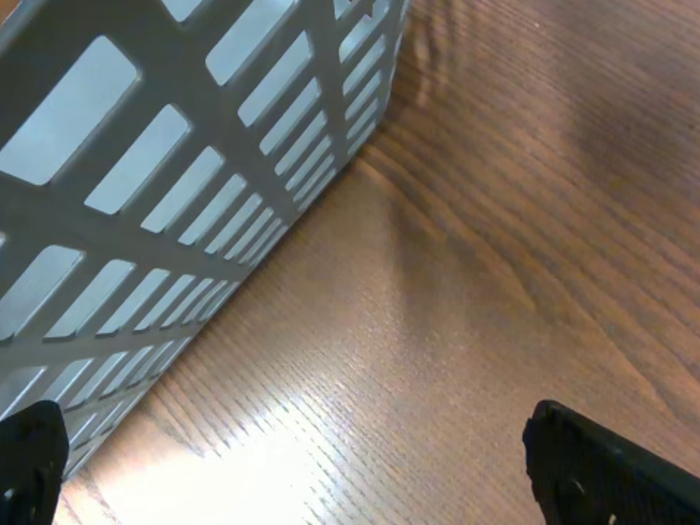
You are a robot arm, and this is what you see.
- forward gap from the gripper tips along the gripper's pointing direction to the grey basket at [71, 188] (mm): 10
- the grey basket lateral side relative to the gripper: left
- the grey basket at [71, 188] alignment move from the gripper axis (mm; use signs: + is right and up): -38, 47
